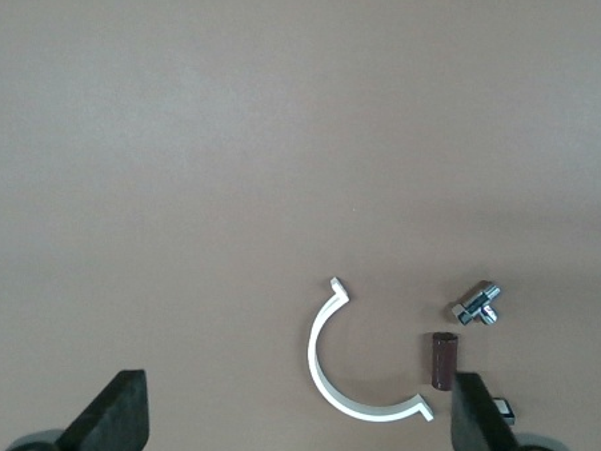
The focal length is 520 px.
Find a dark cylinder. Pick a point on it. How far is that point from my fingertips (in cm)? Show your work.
Where the fingertips would meet: pixel (299, 401), depth ≈ 16.4 cm
Dark cylinder: pixel (444, 343), depth ≈ 58.8 cm
Ahead = object depth - fingertip depth = 58.8 - 16.4 = 42.4 cm
Right of the fingertips ≈ 13.8 cm
Down from the fingertips ≈ 9.4 cm
Distance = √(ahead² + right² + down²) = √(42.4² + 13.8² + 9.4²) = 45.6 cm
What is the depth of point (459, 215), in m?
0.597
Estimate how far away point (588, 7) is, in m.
0.570
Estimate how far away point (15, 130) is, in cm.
60.4
